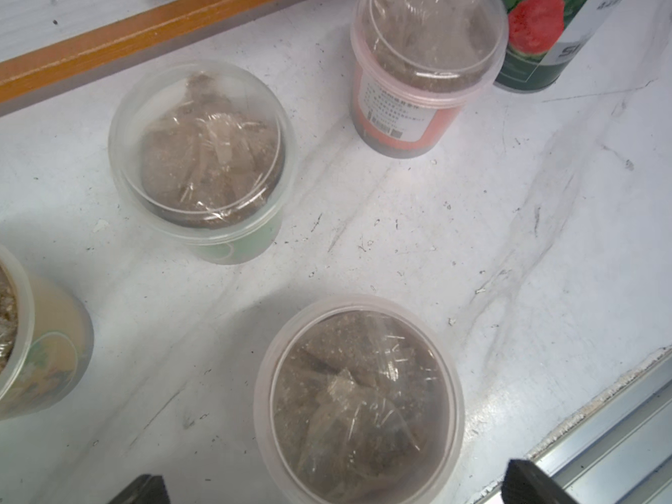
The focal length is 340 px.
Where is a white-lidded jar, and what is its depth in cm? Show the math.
Location: (202, 148)
Edge pixels: (122, 100), (284, 202)
Span in the image = √((284 - 122)² + (202 - 100)²) = 191 px
Actual span ≈ 7.9 cm
Depth = focal length × actual span / span in the image = 340 × 7.9 / 191 = 14.1 cm
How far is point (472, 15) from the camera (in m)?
0.160
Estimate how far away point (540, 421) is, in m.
0.185
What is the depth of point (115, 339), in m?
0.177
